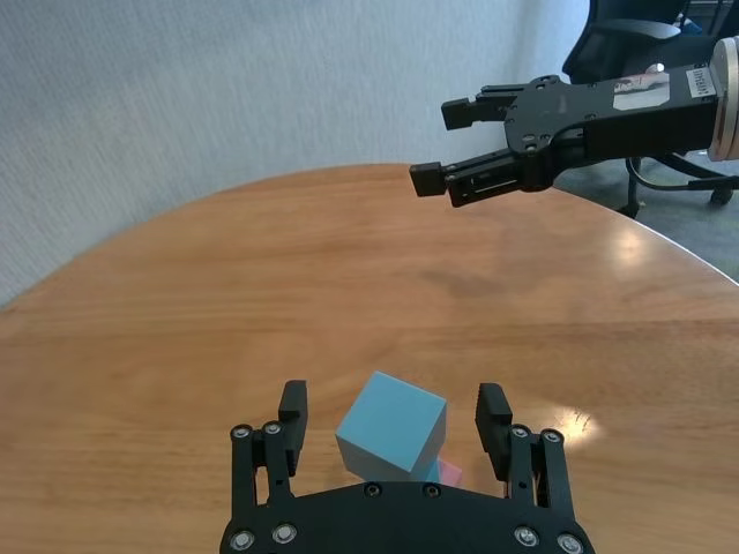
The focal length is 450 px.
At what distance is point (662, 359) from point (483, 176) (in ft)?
0.51

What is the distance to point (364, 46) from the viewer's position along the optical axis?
2.300 feet

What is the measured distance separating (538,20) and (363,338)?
1.47 meters

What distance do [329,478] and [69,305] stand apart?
0.904 ft

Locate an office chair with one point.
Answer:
[647,24]

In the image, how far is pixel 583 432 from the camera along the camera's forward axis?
0.24 metres

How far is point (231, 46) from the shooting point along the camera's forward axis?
0.50m

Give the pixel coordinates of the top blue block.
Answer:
(393, 424)

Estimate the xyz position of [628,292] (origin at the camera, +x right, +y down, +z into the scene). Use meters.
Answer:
(0.181, 0.007, 0.308)

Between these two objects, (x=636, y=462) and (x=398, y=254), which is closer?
(x=636, y=462)

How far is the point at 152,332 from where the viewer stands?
0.34 meters

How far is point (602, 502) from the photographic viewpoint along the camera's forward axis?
214mm

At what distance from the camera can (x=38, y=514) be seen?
0.801 ft

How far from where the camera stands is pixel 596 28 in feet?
4.20

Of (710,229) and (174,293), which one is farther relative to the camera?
(710,229)

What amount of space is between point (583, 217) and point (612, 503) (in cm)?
23.5

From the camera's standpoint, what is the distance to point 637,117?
218mm

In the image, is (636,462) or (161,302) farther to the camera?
(161,302)

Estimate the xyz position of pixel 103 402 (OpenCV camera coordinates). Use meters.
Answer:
(-0.171, 0.079, 0.294)
